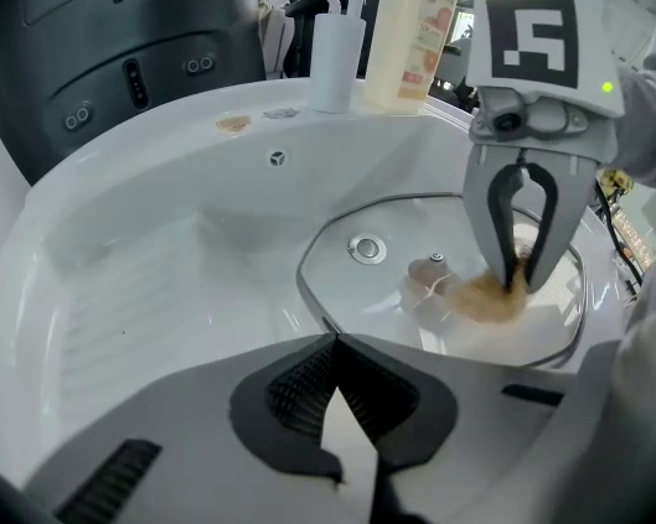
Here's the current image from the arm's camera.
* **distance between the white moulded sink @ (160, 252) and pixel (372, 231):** 28 cm
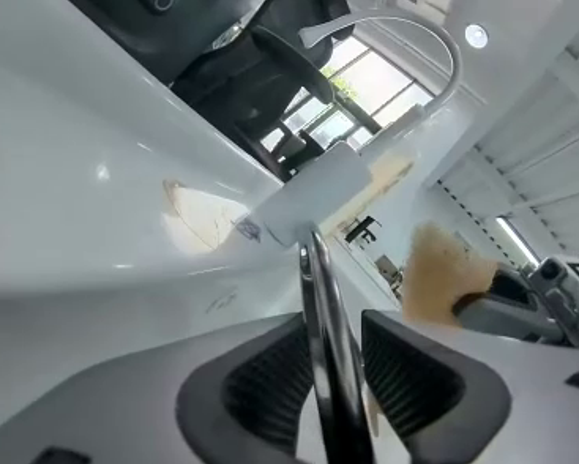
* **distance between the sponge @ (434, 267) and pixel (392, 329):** 8 cm
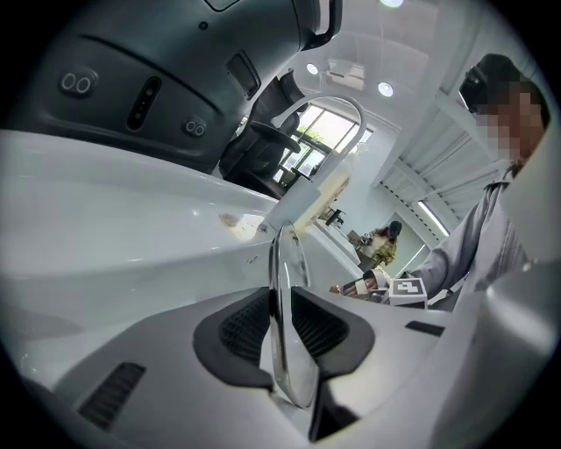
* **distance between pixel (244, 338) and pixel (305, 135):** 678 cm
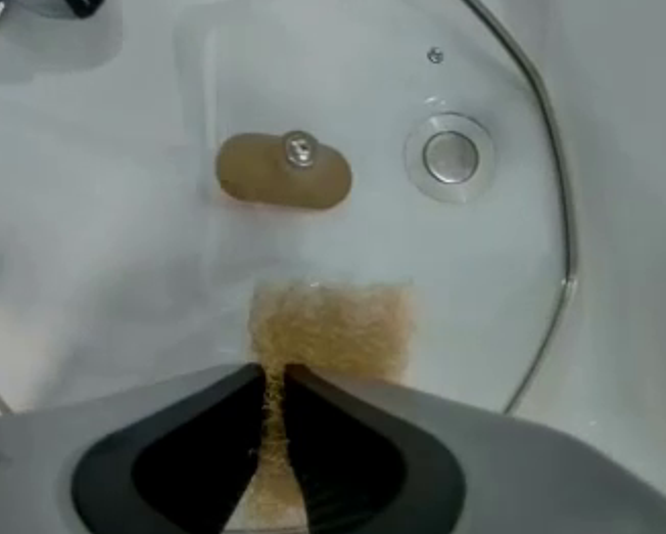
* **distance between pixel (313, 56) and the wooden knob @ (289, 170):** 12 cm
